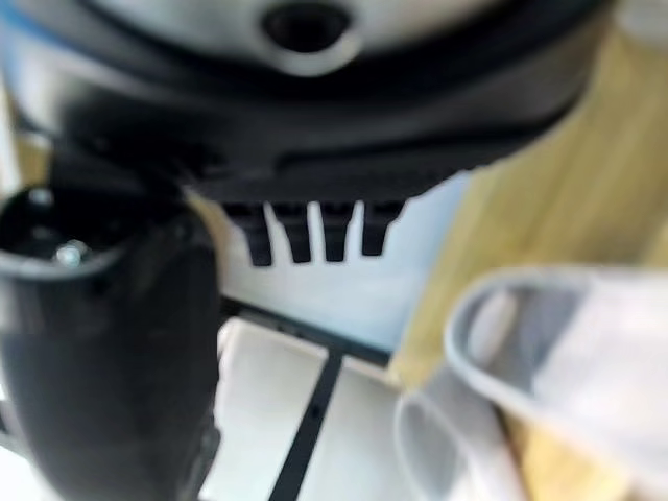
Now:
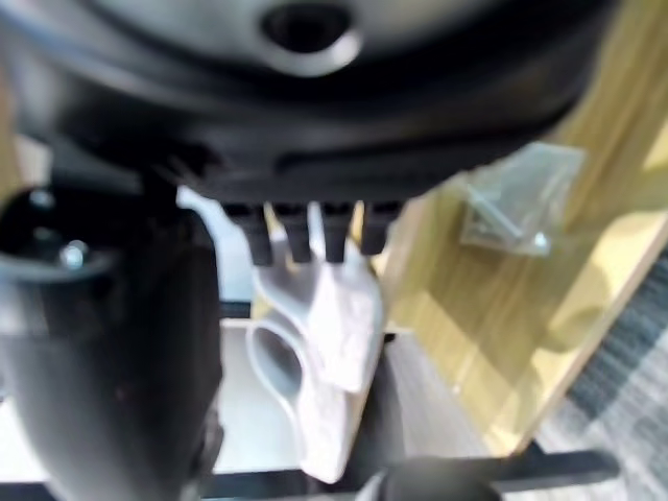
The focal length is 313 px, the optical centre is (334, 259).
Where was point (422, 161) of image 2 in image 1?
on the gripper
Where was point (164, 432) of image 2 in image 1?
on the gripper
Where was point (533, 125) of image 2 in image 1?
on the gripper
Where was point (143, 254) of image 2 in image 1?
on the gripper
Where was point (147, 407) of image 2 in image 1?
on the gripper
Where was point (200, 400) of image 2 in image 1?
on the gripper
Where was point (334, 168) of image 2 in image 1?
on the gripper
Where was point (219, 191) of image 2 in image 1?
on the gripper
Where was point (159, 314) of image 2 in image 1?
on the gripper
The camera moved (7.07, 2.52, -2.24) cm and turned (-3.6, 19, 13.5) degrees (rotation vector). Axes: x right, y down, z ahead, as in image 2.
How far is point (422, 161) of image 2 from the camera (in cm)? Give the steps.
Same point in image 1: it moves with the camera, so can't triangulate
Estimated depth: about 6.1 cm
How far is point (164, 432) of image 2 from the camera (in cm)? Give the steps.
Same point in image 1: it moves with the camera, so can't triangulate
Estimated depth: about 7.7 cm
